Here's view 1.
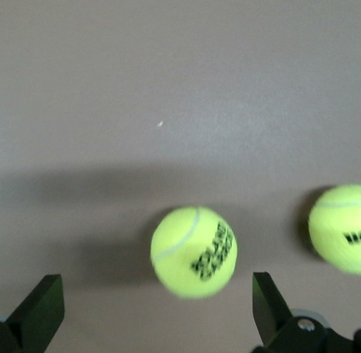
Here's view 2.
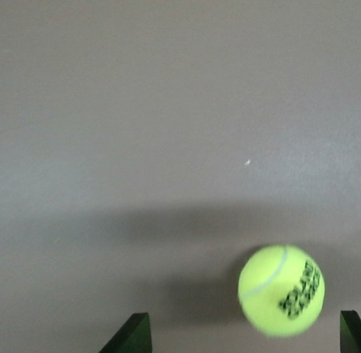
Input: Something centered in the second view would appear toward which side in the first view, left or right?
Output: left
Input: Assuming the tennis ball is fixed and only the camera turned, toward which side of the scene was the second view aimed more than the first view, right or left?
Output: left
